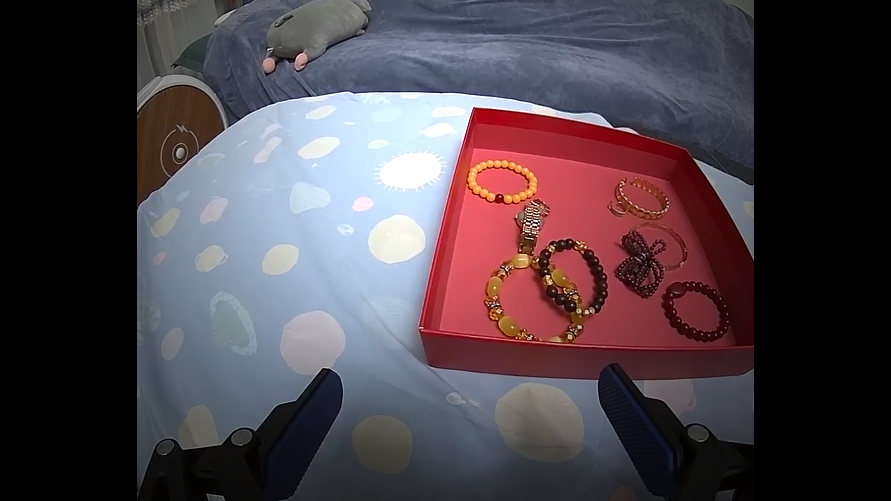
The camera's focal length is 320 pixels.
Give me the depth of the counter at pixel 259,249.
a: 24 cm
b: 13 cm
a: 24 cm

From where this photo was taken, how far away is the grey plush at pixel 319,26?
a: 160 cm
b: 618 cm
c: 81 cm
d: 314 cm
c: 81 cm

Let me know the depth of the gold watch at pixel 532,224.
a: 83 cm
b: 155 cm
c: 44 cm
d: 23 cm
d: 23 cm

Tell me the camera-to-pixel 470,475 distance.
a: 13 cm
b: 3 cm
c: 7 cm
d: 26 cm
a: 13 cm

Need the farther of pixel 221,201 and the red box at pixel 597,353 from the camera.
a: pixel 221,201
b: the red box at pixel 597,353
a: pixel 221,201

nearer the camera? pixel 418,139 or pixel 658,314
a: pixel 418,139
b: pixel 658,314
b: pixel 658,314

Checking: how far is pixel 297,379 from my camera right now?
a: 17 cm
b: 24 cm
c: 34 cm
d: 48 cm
a: 17 cm

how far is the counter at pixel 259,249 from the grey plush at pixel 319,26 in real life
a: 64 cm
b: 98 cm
b: 98 cm

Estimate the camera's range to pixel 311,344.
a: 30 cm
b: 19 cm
b: 19 cm

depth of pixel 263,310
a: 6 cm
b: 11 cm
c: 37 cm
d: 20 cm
d: 20 cm

